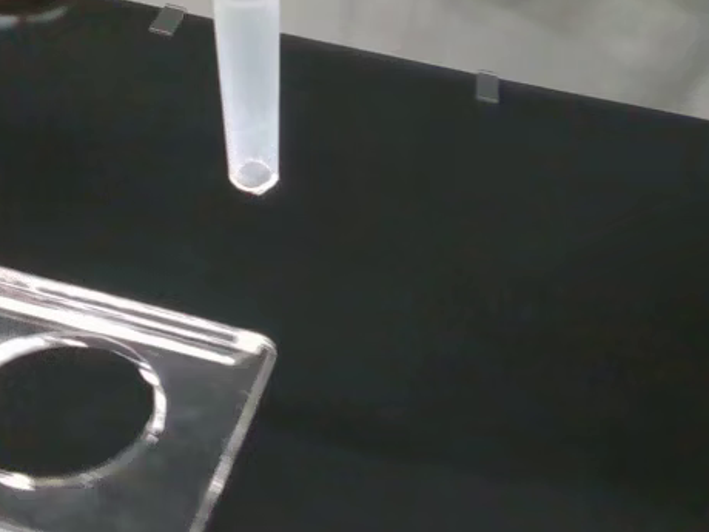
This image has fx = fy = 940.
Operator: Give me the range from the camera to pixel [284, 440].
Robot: 18.2 inches
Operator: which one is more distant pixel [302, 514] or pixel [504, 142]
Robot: pixel [504, 142]
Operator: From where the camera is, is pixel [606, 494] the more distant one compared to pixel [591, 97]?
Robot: no
